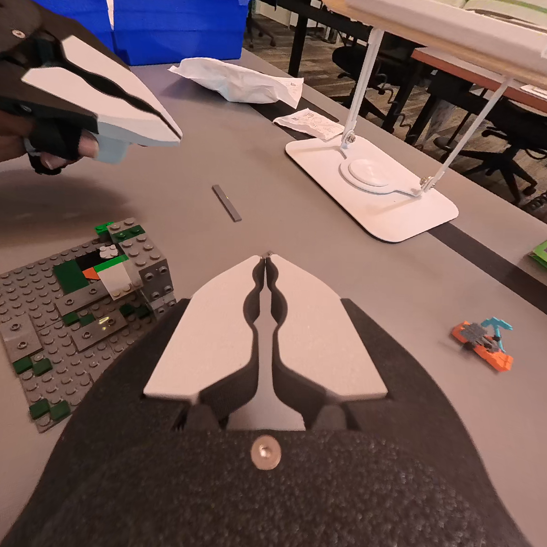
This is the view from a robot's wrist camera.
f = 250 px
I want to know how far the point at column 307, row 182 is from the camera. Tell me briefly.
That's 13in.
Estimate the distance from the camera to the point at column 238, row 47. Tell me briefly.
23in from the camera.
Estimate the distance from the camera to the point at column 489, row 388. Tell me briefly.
Its depth is about 8in.
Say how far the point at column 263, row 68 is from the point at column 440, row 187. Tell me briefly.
Straight line: 19in.
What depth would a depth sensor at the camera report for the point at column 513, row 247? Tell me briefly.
Roughly 13in from the viewpoint.
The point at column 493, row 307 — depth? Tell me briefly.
I'd say 10in.
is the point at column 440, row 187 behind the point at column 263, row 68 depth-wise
no
